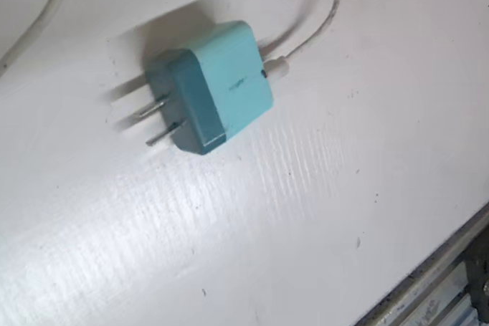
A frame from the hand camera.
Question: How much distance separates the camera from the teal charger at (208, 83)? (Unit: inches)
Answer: 7.8 inches

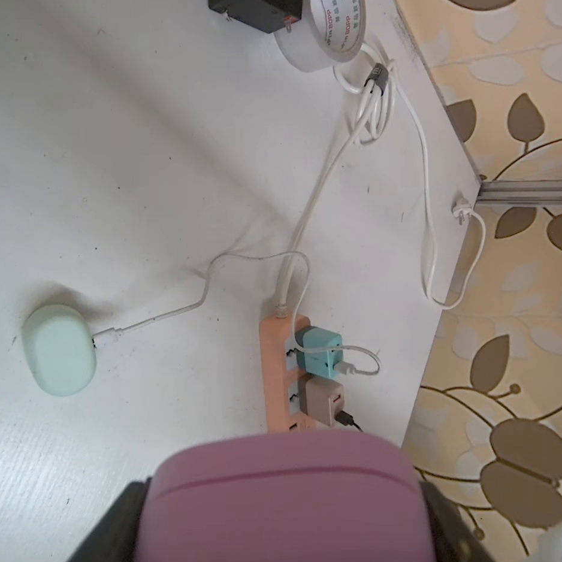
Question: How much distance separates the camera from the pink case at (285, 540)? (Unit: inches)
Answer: 2.6 inches

